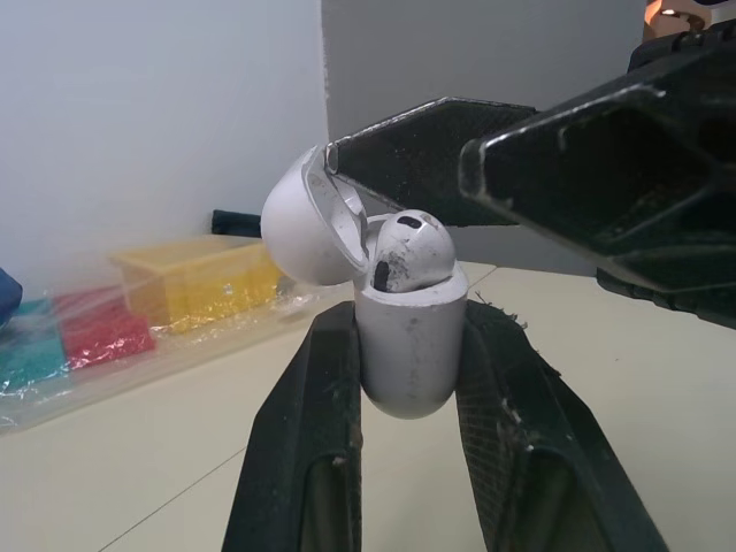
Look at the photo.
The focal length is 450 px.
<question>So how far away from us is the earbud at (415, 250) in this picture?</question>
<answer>7.1 centimetres.</answer>
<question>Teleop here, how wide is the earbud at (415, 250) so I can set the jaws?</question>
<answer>1.3 centimetres.</answer>
